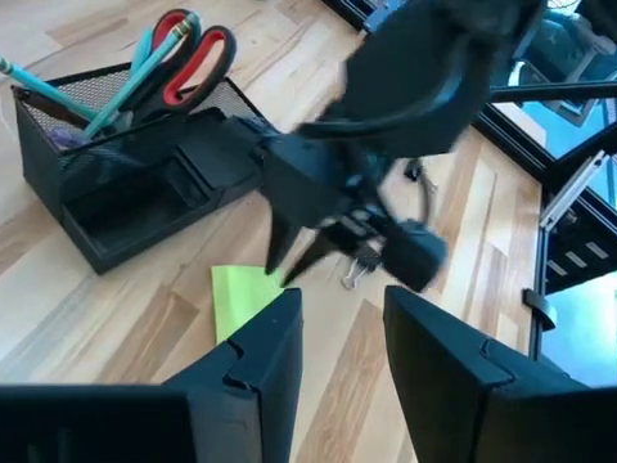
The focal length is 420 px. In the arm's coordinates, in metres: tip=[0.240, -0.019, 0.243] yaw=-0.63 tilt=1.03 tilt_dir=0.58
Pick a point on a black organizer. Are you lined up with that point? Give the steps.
Black organizer: pixel (139, 169)
Where the gripper would land if lowered straight down: (145, 431)
Offset right in the picture ≈ -0.053 m
Offset up in the picture ≈ 0.194 m
Picture right, in the arm's axes = (cos(yaw), sin(yaw)) = (cos(-0.63), sin(-0.63)) = (0.808, -0.589)
Picture up, in the arm's axes = (-sin(yaw), cos(yaw)) = (0.589, 0.808)
Move = offset right · picture right + offset up · picture up = -0.053 · (0.808, -0.589) + 0.194 · (0.589, 0.808) = (0.071, 0.188) m
Target = tip + move = (0.240, -0.019) + (0.071, 0.188) = (0.311, 0.169) m
Distance to move = √(0.071² + 0.188²) = 0.201 m
Lined up (within 0.02 m)? 0.201 ≥ 0.02, so no
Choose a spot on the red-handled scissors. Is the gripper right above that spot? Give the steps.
Red-handled scissors: pixel (196, 53)
Where the gripper would land if lowered straight down: (145, 431)
Offset right in the picture ≈ -0.041 m (measured in the arm's xy plane; from this camera angle, the point appears right of the landing spot)
Offset up in the picture ≈ 0.224 m
Picture right, in the arm's axes = (cos(yaw), sin(yaw)) = (cos(-0.63), sin(-0.63)) = (0.808, -0.589)
Picture up, in the arm's axes = (-sin(yaw), cos(yaw)) = (0.589, 0.808)
Move = offset right · picture right + offset up · picture up = -0.041 · (0.808, -0.589) + 0.224 · (0.589, 0.808) = (0.099, 0.205) m
Target = tip + move = (0.240, -0.019) + (0.099, 0.205) = (0.339, 0.186) m
Distance to move = √(0.099² + 0.205²) = 0.228 m
Lined up (within 0.02 m)? 0.228 ≥ 0.02, so no
